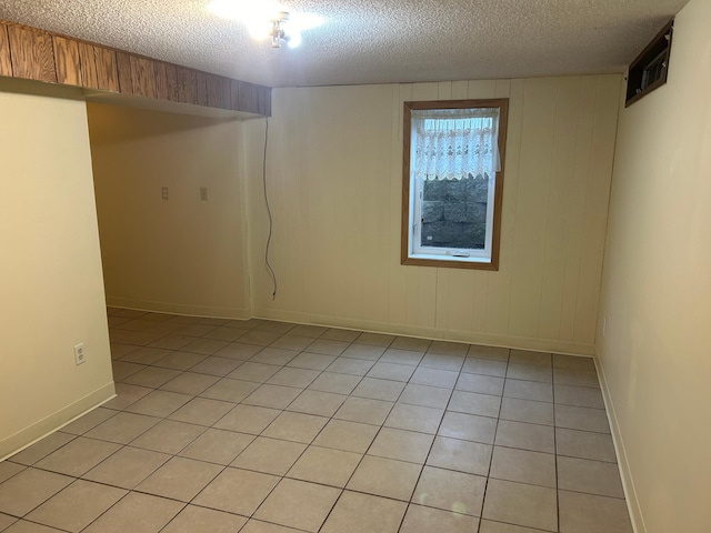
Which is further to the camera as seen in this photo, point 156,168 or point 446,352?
point 156,168

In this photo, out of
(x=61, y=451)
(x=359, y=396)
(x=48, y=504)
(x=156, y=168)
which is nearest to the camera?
(x=48, y=504)

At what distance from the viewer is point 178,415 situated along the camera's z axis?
2918 millimetres

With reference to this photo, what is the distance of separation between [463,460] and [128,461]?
1.65 m

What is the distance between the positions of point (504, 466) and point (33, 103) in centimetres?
292

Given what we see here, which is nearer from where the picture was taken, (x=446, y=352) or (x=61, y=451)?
(x=61, y=451)

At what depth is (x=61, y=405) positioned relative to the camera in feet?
9.16

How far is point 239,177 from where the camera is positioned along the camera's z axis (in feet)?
14.5

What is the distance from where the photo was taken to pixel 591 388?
327 centimetres

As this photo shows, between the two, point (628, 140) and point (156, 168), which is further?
point (156, 168)

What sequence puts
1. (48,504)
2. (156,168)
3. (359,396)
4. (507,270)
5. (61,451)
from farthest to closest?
1. (156,168)
2. (507,270)
3. (359,396)
4. (61,451)
5. (48,504)

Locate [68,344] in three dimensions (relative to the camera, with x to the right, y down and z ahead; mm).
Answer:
(-1612, 440, 2818)

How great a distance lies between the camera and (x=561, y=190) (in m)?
3.65

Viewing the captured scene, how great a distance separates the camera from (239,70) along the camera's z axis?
331 centimetres

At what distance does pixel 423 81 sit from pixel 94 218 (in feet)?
8.09

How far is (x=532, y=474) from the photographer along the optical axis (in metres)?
2.36

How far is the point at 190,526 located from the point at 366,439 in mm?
980

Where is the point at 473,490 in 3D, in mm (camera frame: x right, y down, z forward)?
(531, 1004, 2252)

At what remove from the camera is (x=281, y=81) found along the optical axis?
3.86 metres

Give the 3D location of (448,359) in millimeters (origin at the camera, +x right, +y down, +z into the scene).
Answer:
(698, 698, 3779)

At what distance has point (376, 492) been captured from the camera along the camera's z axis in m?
2.24

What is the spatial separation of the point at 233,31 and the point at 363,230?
2165 millimetres

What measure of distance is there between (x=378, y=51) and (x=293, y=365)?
7.15 feet
